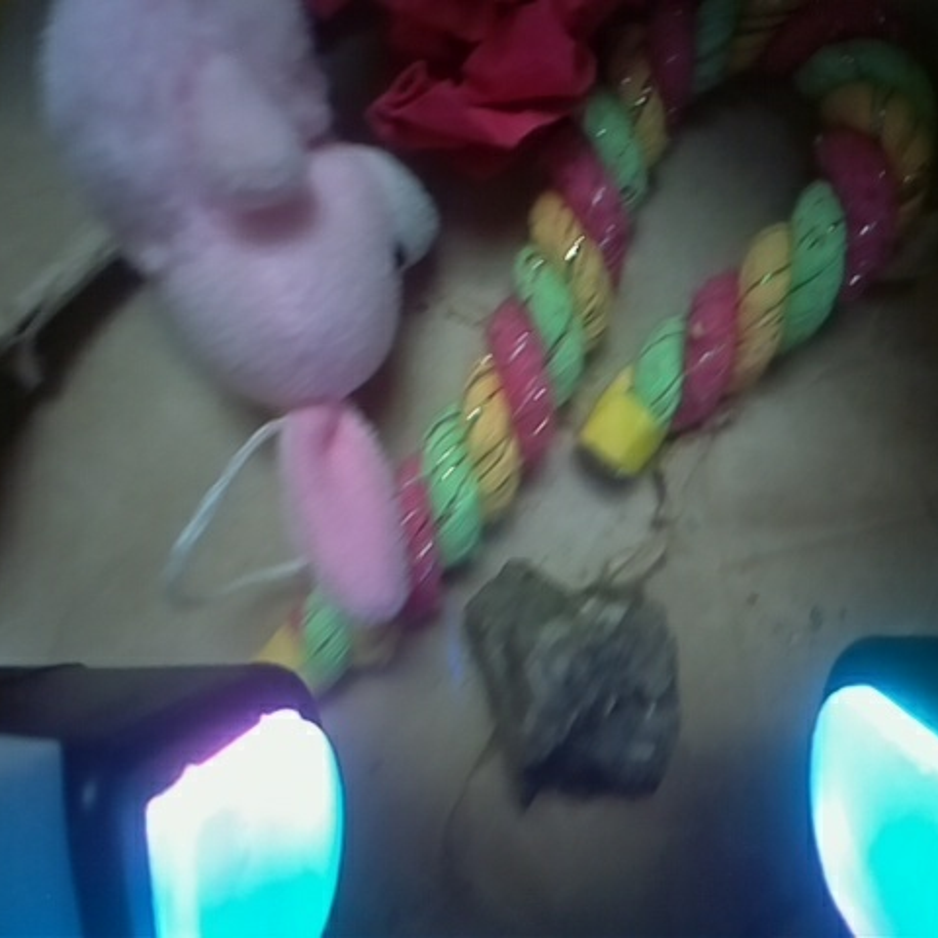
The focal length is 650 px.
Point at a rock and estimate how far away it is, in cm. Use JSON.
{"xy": [579, 665], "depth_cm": 8.6}
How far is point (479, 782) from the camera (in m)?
0.12
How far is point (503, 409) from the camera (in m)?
0.10
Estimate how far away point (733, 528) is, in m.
0.12
